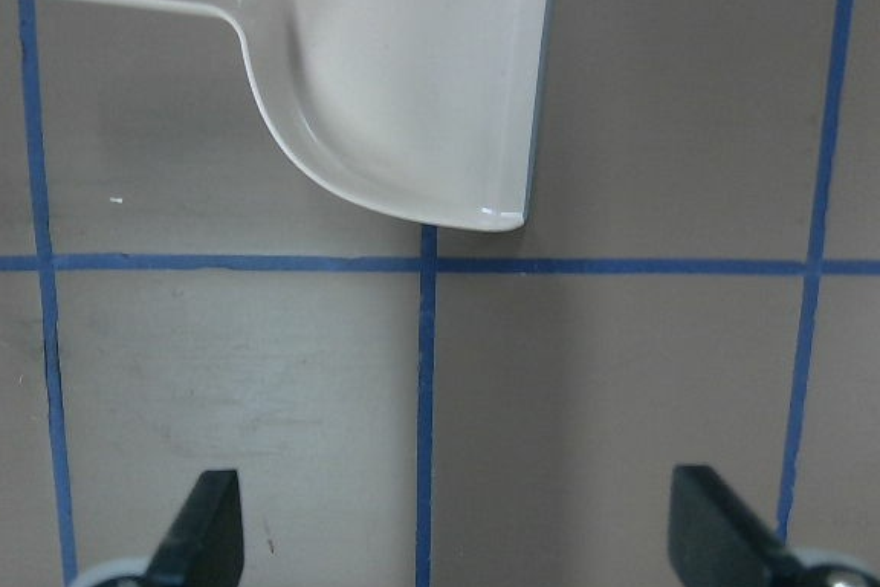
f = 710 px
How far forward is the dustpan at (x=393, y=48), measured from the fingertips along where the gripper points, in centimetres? 29.0 cm
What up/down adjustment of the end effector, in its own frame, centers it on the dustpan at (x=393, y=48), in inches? up by 5.1 in
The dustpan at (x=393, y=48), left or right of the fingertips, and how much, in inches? left by 0.9 in
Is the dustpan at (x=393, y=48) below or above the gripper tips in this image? above
